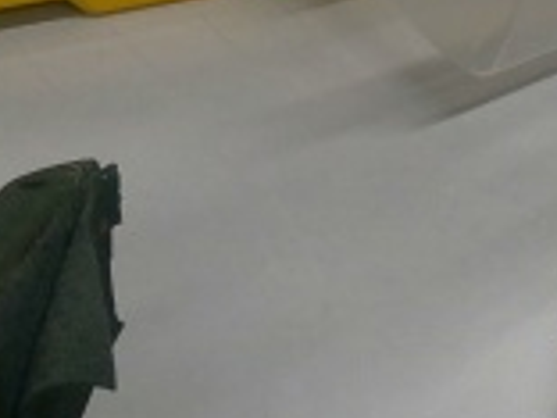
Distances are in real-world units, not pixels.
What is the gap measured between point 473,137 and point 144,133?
10.1cm

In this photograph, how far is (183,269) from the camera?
0.604 ft

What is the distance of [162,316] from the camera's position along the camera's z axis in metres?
0.173

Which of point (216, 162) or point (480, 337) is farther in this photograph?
point (216, 162)

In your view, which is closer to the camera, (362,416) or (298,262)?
(362,416)

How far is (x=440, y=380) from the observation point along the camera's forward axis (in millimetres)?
173

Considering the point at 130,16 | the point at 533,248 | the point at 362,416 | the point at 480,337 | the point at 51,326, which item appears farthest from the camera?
the point at 130,16

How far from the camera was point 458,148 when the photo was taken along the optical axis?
0.781 feet

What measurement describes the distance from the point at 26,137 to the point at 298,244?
7.7 centimetres

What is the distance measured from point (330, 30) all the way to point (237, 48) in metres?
0.037

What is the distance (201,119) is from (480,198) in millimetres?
83

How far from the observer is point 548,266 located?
207 millimetres

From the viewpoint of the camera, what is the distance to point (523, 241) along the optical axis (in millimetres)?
213

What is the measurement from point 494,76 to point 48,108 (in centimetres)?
15.0

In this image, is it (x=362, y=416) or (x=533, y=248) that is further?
(x=533, y=248)

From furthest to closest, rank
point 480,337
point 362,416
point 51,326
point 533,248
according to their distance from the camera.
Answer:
point 533,248 → point 480,337 → point 362,416 → point 51,326

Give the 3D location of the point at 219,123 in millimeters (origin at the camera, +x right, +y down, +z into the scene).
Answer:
(-17, -24, 226)

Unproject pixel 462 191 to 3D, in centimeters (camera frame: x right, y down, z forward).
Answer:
(5.3, -0.5, 22.3)

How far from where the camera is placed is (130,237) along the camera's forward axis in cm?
18.9

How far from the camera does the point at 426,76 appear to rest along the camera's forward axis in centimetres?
26.3

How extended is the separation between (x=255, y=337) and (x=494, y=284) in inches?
2.63

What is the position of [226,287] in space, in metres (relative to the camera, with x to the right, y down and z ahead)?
(-0.012, 0.019, 0.183)

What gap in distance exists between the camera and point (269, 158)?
0.219m
